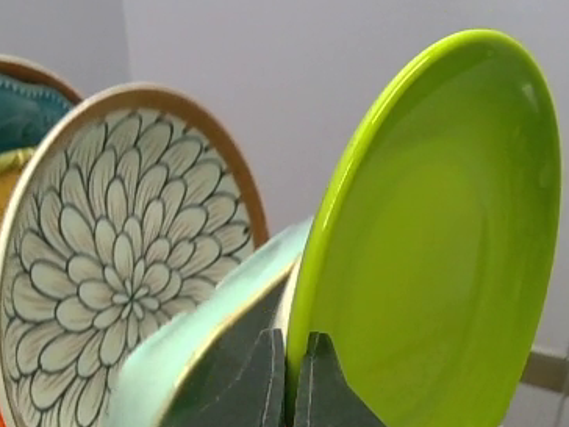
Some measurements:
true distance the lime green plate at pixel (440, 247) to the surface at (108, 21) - 58.8 cm
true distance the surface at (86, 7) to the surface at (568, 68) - 48.3 cm
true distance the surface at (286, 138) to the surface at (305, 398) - 51.3 cm
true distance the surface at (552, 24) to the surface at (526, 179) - 25.5 cm
